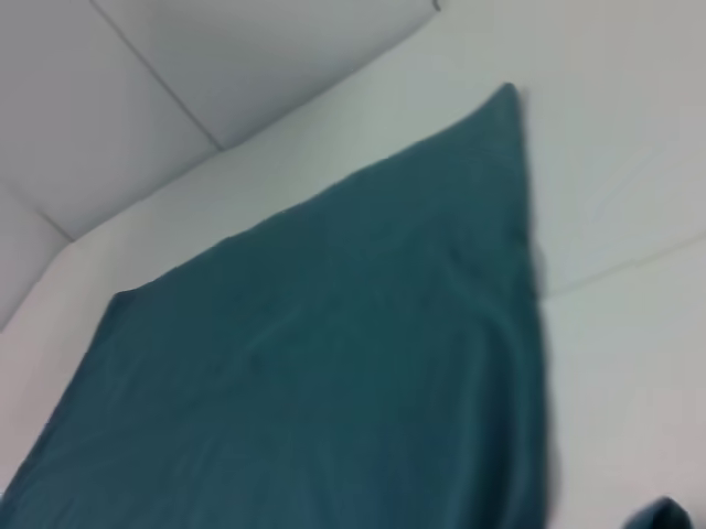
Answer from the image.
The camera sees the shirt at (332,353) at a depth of 464 millimetres.
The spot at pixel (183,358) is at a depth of 596 millimetres.
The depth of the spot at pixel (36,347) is 881 millimetres.
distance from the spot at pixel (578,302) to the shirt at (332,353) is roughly 175 millimetres
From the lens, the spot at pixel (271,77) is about 945 millimetres away.
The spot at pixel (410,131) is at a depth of 657 millimetres.
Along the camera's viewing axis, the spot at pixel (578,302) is 362 millimetres out.
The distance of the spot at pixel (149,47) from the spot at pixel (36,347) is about 435 millimetres.
